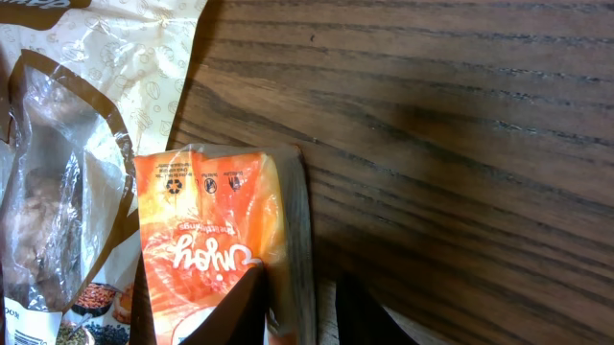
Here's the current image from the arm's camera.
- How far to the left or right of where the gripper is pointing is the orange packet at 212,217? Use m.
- 0.028 m left
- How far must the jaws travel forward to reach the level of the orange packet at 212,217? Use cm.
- ~0.8 cm
